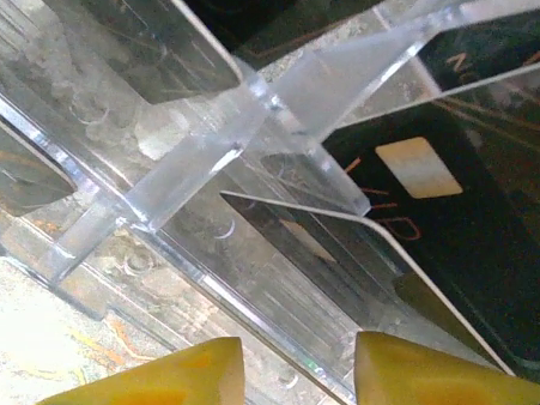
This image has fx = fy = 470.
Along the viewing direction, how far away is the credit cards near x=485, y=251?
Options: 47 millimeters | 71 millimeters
71 millimeters
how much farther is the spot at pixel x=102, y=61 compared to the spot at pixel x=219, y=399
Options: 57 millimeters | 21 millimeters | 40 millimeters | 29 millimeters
40 millimeters
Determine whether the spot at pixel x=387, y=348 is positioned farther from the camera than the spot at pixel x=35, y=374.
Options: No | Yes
No
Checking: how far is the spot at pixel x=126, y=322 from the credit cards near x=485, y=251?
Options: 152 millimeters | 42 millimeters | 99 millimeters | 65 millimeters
99 millimeters
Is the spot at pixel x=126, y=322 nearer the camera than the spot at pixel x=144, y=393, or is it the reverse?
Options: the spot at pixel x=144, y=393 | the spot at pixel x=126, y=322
the spot at pixel x=144, y=393
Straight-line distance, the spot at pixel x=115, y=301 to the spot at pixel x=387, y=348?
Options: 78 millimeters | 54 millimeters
78 millimeters
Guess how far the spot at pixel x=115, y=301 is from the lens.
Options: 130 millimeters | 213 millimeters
130 millimeters
